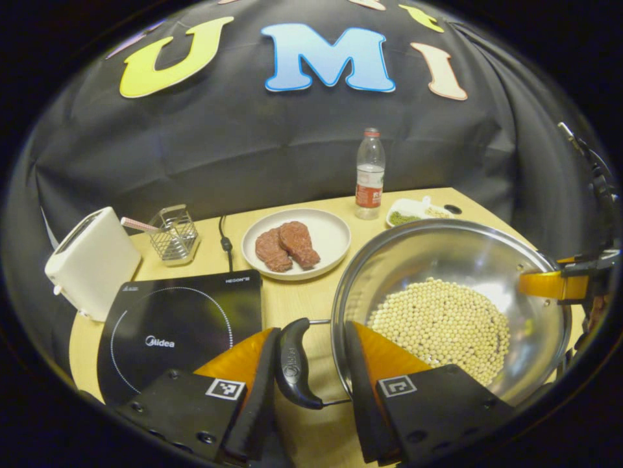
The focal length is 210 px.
**Tell me which of the point at (293,161) and the point at (426,371) sits nearer to the lens.**
the point at (426,371)

**How far does the camera sit from the point at (349,333)? Round it.**
5 in

**The point at (317,158) vs the point at (215,93): is the first one nearer the camera? Yes or no?**
no

